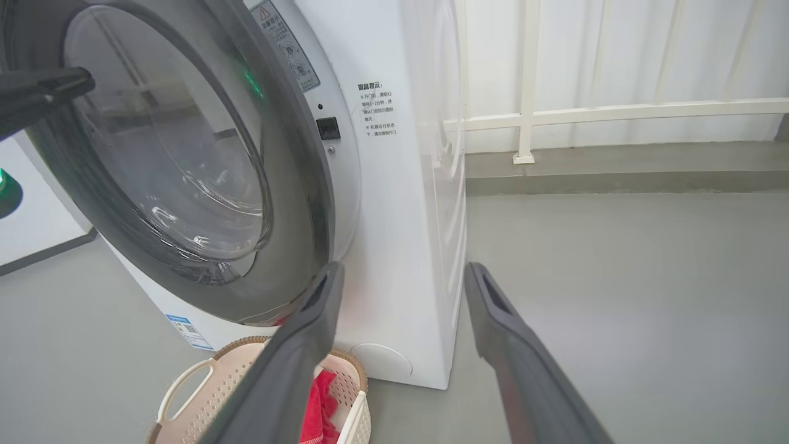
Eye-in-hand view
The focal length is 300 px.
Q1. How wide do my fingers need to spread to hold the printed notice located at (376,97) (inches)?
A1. 1.2 in

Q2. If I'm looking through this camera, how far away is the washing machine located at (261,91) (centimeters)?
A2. 25.1 cm

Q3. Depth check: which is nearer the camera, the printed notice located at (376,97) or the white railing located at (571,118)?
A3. The printed notice

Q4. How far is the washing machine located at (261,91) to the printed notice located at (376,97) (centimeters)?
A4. 10.1 cm

